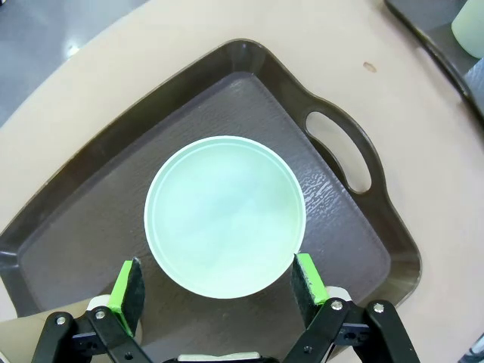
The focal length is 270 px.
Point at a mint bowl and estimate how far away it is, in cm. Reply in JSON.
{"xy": [224, 215], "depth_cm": 19.3}
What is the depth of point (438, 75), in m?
0.25
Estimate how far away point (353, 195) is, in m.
0.23
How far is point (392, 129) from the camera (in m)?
0.24
